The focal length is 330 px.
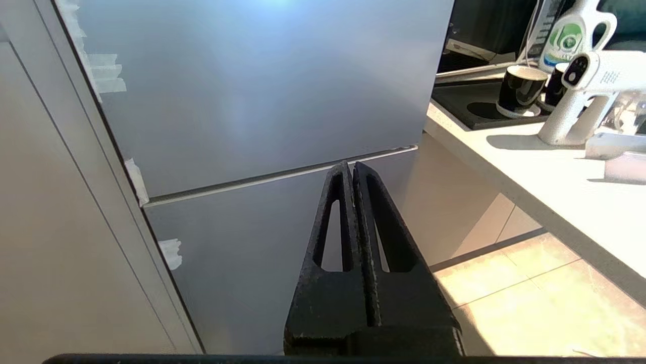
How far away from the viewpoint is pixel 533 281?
1492mm

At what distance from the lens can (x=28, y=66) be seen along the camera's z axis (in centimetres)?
49.4

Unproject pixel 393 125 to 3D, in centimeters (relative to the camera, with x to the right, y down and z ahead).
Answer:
(16.0, -13.2, 74.3)

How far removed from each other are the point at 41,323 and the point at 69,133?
558mm

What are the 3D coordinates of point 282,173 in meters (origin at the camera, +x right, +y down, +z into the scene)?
(-0.091, -0.022, 0.721)

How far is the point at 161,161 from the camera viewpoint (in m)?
0.58

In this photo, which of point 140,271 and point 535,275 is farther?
point 535,275

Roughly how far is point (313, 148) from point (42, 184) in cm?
51.8

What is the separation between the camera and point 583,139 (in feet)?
2.46

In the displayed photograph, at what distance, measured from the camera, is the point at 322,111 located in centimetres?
64.5

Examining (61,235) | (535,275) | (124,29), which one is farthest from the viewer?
(535,275)

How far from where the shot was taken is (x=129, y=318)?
36.01 inches

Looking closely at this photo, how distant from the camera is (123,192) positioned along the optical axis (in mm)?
677

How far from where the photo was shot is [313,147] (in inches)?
27.22

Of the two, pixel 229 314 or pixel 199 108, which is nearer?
pixel 199 108

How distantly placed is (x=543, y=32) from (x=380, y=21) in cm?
82.5

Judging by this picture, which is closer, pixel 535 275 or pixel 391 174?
pixel 391 174

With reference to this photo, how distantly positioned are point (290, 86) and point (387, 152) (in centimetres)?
32.3

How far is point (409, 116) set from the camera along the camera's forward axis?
0.75 metres

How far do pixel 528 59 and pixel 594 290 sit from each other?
3.652ft

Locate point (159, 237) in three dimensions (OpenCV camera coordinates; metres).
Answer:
(-0.339, 0.112, 0.670)

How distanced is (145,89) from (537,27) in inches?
45.10

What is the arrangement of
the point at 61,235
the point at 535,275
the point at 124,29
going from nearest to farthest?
the point at 124,29
the point at 61,235
the point at 535,275
